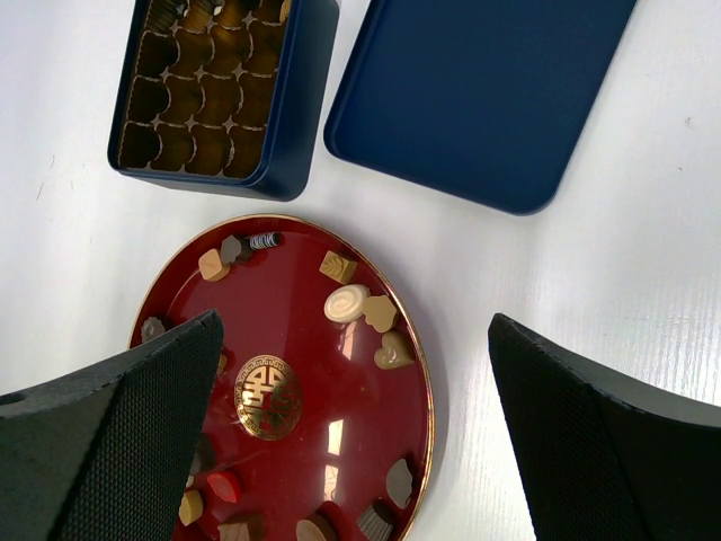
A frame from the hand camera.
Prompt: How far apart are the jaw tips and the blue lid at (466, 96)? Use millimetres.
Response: That's about 239 millimetres.

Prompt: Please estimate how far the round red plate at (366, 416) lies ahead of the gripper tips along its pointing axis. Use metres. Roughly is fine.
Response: 0.05 metres from the fingertips.

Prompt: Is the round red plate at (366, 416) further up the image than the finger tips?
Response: No.

